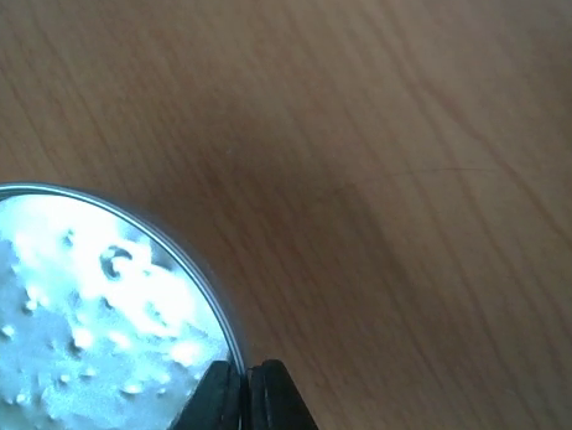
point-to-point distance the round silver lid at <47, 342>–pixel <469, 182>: 0.127 meters
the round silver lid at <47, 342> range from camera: 0.105 meters
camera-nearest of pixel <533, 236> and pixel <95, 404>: pixel <95, 404>
